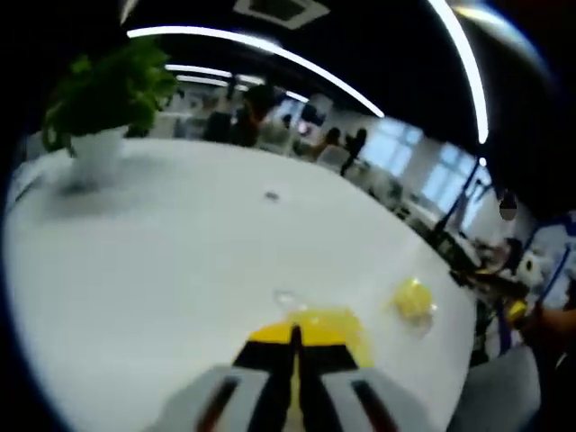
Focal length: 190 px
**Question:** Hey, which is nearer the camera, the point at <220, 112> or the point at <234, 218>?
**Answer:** The point at <234, 218>, it seems.

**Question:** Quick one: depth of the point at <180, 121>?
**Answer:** Its depth is about 2.00 m.

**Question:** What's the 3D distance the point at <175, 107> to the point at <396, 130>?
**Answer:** It's about 5.43 m.

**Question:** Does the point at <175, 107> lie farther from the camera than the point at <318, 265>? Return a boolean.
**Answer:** true

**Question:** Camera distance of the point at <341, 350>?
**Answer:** Approximately 0.07 m.

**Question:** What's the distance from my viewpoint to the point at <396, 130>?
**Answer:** Its depth is about 3.80 m.

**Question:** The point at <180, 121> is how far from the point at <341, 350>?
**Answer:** ~3.07 m

